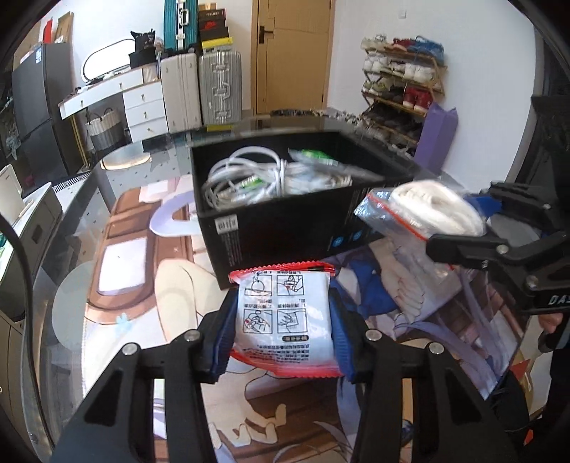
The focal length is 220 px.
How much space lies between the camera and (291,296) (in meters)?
0.107

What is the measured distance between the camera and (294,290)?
110 millimetres

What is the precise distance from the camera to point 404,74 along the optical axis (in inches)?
39.44

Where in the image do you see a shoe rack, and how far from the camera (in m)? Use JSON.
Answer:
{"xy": [403, 88], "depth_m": 1.192}

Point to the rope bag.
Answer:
[435, 209]

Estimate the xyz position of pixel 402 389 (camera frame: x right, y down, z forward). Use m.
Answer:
(0.036, 0.046, 0.047)

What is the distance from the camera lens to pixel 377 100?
4.524 feet

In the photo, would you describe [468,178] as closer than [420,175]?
No

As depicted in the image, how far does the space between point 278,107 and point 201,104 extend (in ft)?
3.255

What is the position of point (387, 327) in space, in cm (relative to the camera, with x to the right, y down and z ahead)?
(7.8, 6.9, 14.2)

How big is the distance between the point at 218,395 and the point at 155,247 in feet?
0.483

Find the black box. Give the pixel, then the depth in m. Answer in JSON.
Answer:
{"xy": [285, 232], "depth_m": 0.144}

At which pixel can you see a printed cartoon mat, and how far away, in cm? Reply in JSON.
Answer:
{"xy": [125, 271], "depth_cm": 16.4}

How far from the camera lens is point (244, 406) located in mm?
101

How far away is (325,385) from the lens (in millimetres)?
113

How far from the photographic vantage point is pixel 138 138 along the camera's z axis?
141.4 cm

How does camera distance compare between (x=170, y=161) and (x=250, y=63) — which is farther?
(x=250, y=63)

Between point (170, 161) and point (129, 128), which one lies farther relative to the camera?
point (129, 128)

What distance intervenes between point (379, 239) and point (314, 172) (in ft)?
0.317

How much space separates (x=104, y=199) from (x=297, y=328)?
41.0cm

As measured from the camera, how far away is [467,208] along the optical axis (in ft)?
0.405
